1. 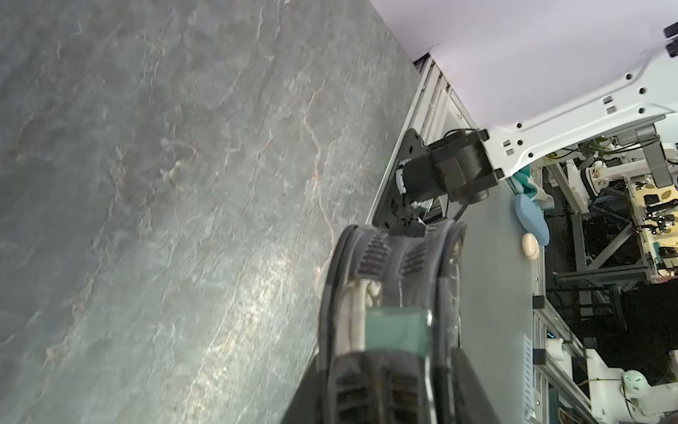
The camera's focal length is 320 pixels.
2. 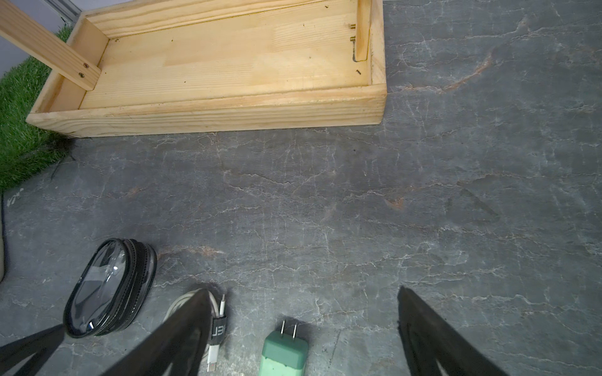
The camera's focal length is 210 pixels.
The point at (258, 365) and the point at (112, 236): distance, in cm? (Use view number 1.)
Around 14.9 cm.
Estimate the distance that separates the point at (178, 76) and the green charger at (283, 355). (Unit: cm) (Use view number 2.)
Around 42.6 cm.
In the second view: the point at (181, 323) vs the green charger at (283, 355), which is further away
The green charger at (283, 355).
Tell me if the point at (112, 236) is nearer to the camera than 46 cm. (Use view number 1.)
Yep.
